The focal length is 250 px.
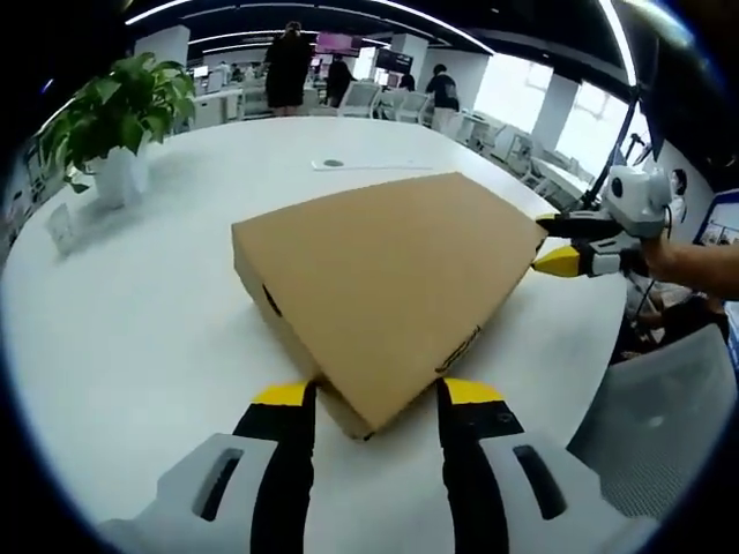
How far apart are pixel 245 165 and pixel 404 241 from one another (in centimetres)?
44.0

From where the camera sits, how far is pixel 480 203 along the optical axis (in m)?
0.237

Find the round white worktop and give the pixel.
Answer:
[139,335]

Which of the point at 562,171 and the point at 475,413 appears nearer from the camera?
the point at 475,413

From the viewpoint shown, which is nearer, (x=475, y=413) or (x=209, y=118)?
(x=475, y=413)

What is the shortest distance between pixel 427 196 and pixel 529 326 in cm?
20.4

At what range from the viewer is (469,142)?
4138mm

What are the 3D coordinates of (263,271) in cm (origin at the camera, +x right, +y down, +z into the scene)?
(-6.2, -0.2, 12.2)

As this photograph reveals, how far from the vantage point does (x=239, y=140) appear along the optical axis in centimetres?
53.5

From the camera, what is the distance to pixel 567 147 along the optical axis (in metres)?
3.205

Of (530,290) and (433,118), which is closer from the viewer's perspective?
(530,290)

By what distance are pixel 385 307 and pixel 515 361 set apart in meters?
0.191

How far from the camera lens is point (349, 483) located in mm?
124

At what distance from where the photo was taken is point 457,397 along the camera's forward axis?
0.089 m

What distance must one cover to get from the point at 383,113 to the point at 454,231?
3355 mm

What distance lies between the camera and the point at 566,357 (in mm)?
233

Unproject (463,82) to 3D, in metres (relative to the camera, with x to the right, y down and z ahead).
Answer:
(2.086, -4.727, 4.327)

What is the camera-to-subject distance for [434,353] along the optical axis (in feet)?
0.355
